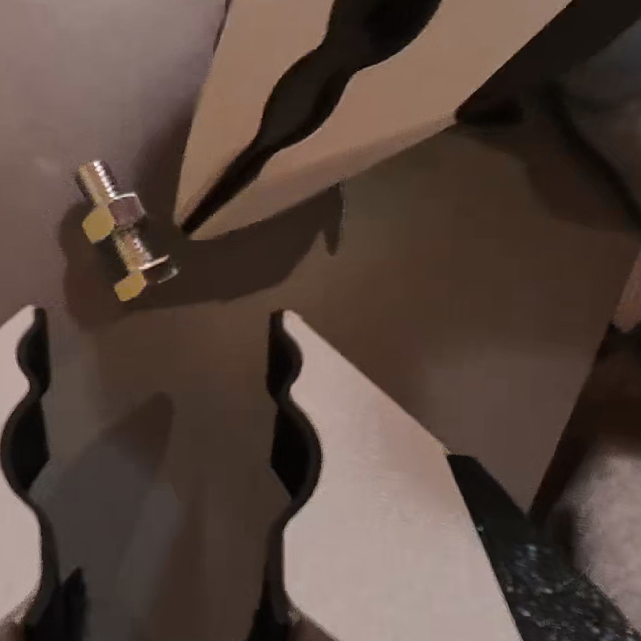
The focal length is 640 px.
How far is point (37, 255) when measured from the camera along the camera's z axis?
16.0cm

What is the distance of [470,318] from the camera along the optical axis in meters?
0.236

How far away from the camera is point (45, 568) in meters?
0.067

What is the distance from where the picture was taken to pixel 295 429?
10.1 centimetres

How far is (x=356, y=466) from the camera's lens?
0.093 metres

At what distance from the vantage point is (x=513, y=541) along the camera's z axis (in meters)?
0.085

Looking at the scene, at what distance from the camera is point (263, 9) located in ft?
0.478

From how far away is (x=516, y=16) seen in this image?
0.527ft
